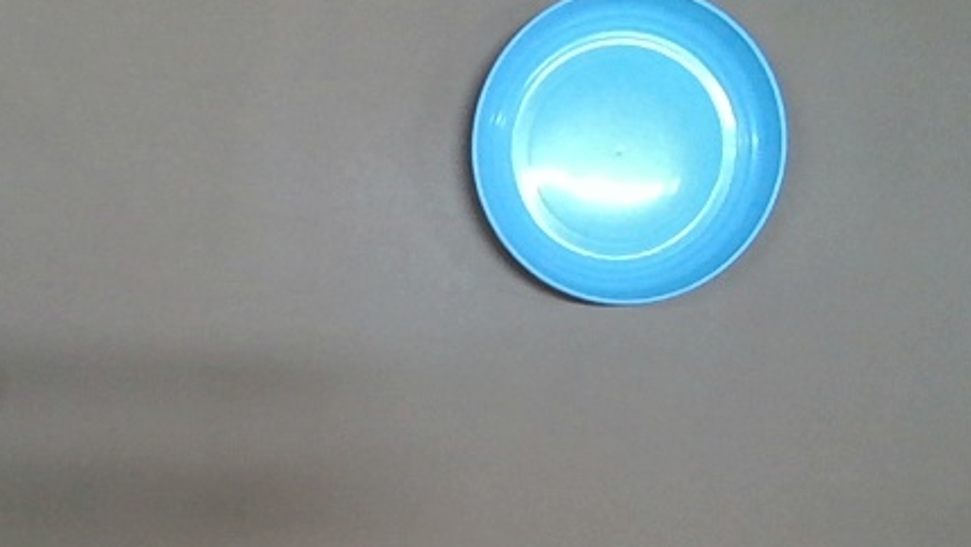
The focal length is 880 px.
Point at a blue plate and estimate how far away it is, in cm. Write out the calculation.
Location: (631, 105)
Endpoints: (473, 144), (784, 144)
Apparent size = 784 - 473 = 311 px
Physical size: about 19.6 cm
Distance = focal length * physical size / apparent size = 880 * 19.6 / 311 = 55.5 cm
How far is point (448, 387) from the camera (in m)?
0.585
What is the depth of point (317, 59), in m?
0.563
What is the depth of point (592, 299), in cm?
55.6
